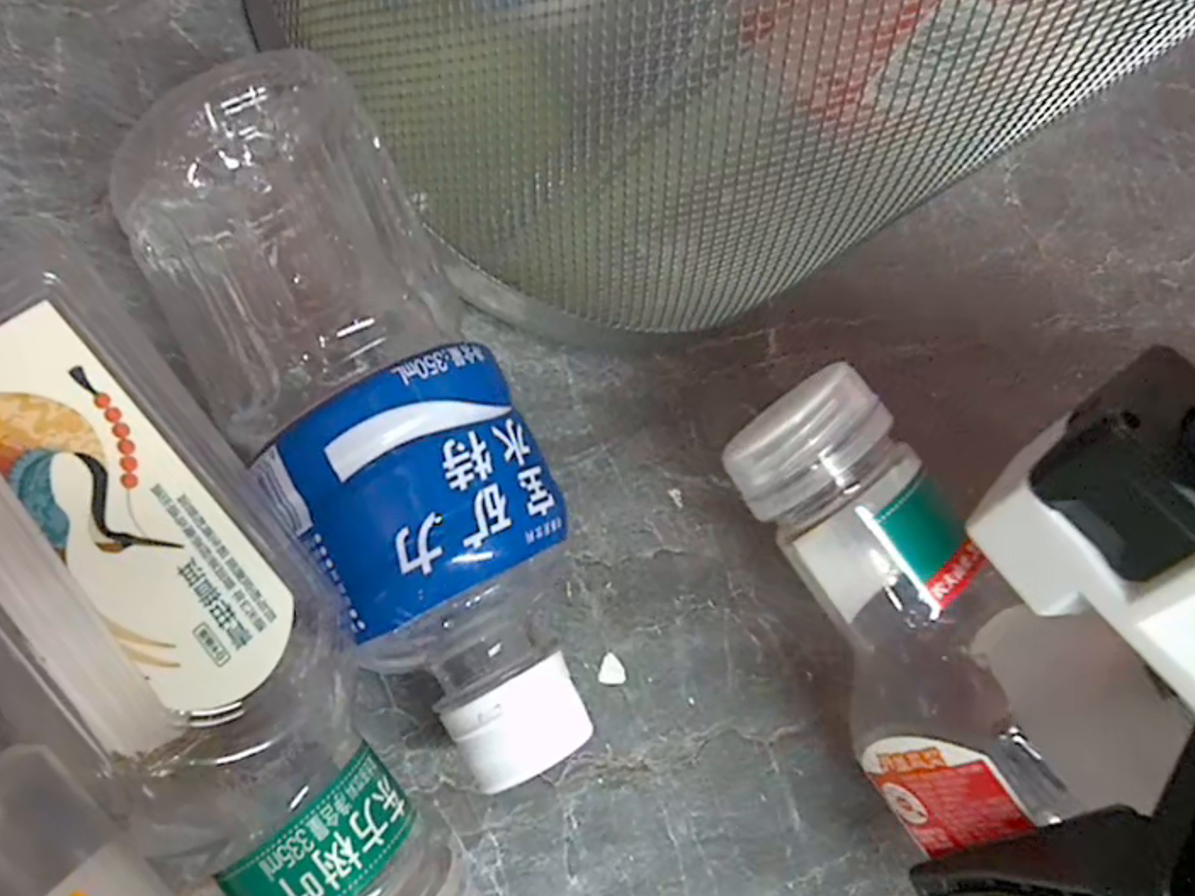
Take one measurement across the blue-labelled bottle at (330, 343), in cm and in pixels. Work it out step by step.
Real span ≈ 16.0 cm
Edges: (192, 81), (552, 763)
Span in the image = √((552 - 192)² + (763 - 81)²) = 771 px
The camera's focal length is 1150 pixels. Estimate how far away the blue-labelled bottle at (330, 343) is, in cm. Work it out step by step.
Distance = focal length × real span / span in the image = 1150 × 16.0 / 771 = 23.9 cm
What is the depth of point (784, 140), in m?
0.262
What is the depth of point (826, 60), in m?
0.237
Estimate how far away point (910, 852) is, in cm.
35.4
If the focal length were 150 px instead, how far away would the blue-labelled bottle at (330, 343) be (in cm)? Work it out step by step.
Distance = focal length × real span / span in the image = 150 × 16.0 / 771 = 3.1 cm
